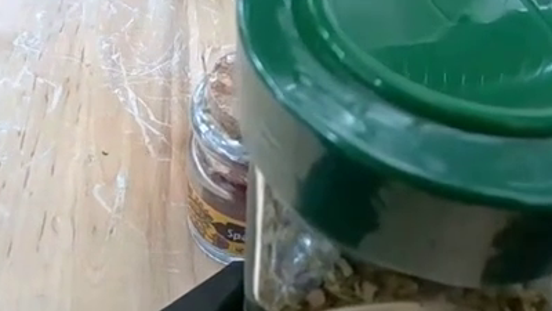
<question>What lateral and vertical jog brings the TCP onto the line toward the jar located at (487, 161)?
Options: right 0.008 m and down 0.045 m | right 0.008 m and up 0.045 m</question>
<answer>right 0.008 m and up 0.045 m</answer>
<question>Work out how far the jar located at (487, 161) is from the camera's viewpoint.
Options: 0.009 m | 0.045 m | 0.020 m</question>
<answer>0.045 m</answer>
